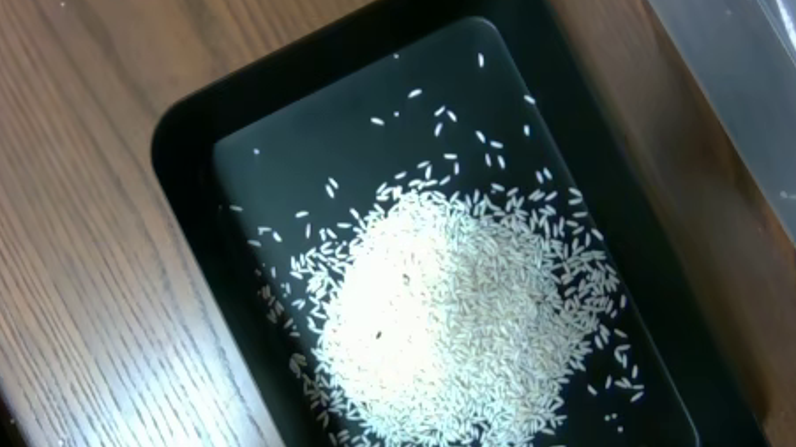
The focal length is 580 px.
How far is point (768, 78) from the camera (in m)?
0.274
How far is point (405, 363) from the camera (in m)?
0.283
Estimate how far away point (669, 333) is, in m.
0.268
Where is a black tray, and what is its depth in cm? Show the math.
Position in the image: (269, 133)
Opposite edges: (270, 409), (653, 219)
Apparent size = √((653 - 270)² + (409 - 219)²) = 428 px
Real size ≈ 19.8 cm
Distance from the camera = focal length · real size / apparent size = 580 · 19.8 / 428 = 26.8 cm
